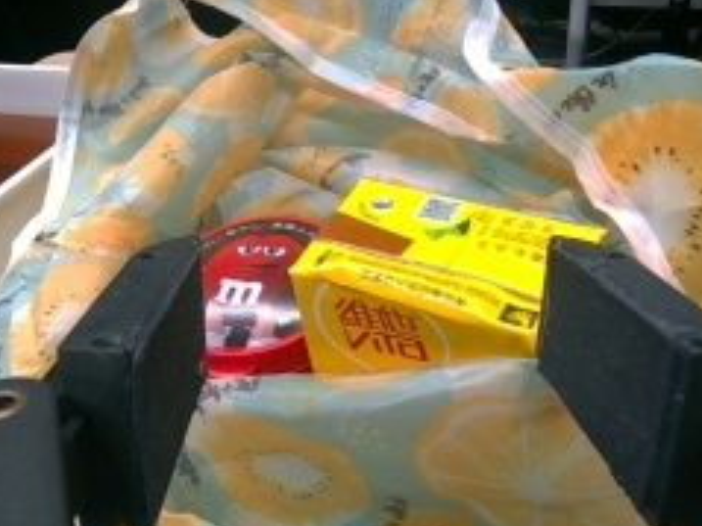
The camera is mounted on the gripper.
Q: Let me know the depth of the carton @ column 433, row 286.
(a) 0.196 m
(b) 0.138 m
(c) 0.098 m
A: (b)
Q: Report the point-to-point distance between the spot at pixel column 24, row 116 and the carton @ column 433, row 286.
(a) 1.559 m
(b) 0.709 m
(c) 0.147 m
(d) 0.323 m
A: (d)
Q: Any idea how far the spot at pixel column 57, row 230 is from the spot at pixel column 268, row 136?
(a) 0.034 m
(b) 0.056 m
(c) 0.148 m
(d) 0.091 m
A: (d)
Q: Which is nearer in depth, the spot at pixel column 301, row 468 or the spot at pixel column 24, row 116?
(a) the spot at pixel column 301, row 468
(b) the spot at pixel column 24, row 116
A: (a)
